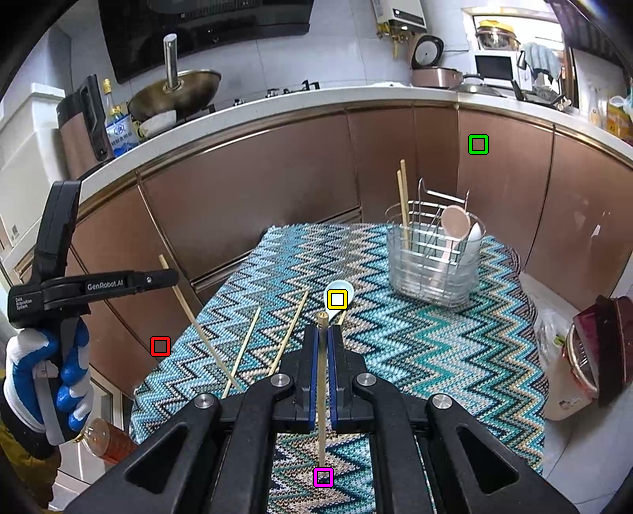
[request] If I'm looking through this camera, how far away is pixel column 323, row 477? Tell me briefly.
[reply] Around 192 mm.
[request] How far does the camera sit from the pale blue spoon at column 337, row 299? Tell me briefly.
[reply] 390 mm.
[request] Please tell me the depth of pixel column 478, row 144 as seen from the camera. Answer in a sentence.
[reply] The depth is 774 mm.
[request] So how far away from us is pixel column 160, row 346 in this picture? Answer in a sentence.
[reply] It's about 628 mm away.
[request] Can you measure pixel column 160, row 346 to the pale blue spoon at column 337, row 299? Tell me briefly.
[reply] Somewhere around 622 mm.
